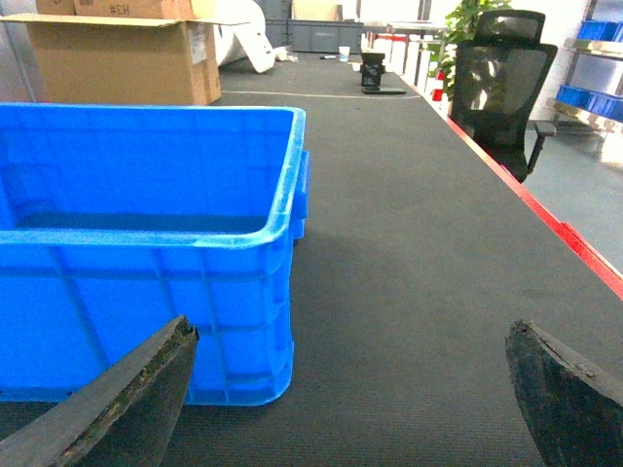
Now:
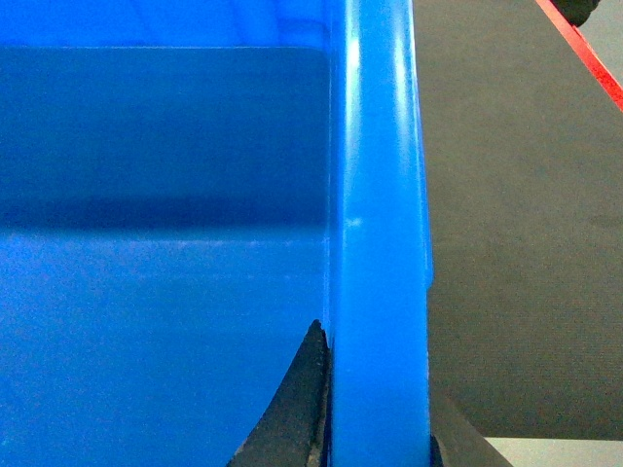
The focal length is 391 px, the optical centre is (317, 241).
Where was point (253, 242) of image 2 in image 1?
hidden
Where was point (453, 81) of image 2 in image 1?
[404, 193]
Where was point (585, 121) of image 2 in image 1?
[513, 223]
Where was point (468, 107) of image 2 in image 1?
[417, 211]
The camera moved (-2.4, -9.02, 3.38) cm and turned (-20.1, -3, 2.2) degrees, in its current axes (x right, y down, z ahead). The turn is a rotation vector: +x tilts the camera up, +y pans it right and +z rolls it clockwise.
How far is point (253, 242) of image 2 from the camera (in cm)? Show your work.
In image 1: hidden, so can't triangulate
Estimated depth ≈ 23.7 cm
